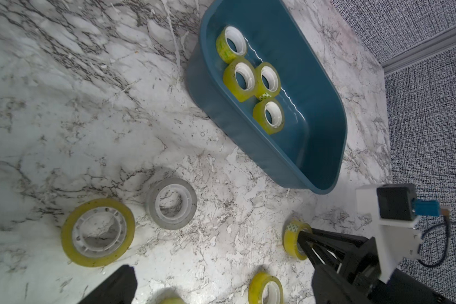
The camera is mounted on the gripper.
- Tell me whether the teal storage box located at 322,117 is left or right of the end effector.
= right
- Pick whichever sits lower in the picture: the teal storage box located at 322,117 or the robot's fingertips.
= the robot's fingertips
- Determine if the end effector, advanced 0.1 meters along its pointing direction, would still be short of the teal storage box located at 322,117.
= yes
